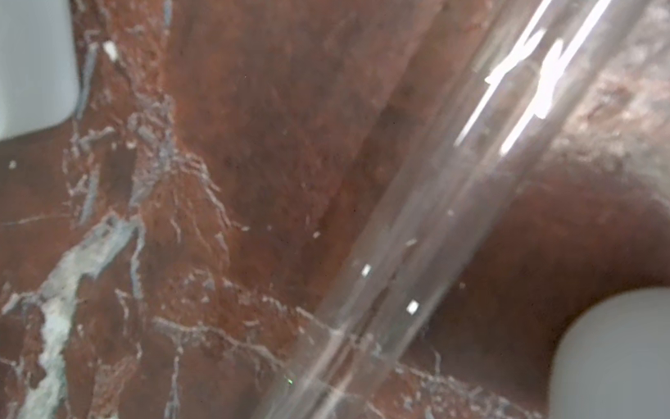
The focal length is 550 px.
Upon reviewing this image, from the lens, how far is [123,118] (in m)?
0.088

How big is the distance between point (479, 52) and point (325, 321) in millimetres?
51

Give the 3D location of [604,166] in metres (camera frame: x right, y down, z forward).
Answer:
(0.040, -0.006, 0.090)

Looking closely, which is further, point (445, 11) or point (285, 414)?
point (285, 414)

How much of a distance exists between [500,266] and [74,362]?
85mm

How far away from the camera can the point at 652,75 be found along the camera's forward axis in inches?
3.30

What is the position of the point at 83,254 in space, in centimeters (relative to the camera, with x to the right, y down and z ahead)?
(-4.8, 0.8, 9.9)

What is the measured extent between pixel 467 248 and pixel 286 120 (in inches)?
1.42

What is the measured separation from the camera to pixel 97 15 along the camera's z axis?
0.081m

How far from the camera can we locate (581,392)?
0.271 ft

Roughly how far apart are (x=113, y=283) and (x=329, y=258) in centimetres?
4.2

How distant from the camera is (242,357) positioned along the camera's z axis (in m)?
0.107

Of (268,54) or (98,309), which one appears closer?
(268,54)

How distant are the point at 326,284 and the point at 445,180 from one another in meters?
0.027

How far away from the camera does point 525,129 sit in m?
0.087

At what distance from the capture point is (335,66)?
8.4cm

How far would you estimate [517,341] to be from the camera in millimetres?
103

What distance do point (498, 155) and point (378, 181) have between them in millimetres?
19

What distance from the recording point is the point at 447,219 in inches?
3.70

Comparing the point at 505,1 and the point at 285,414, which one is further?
the point at 285,414

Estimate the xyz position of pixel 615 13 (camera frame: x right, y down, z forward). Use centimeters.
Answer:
(3.8, -2.5, 8.1)
